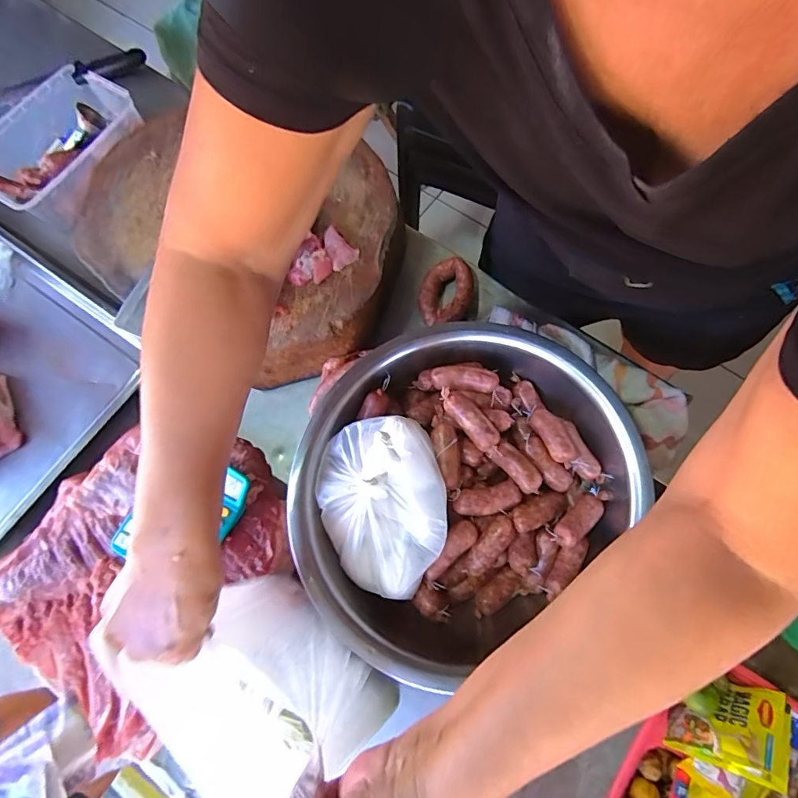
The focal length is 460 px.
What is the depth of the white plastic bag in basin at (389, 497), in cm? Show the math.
Edge pixels: (387, 415), (387, 599)
Actual size ≈ 19.8 cm
Size in pixels = 599 - 415 = 184 px
Depth = focal length * actual size / size in pixels = 460 * 19.8 / 184 = 49.5 cm
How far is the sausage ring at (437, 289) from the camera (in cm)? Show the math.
Edge pixels: (448, 257), (448, 322)
Actual size ≈ 9.6 cm
Size in pixels = 322 - 257 = 65 px
Depth = focal length * actual size / size in pixels = 460 * 9.6 / 65 = 67.9 cm
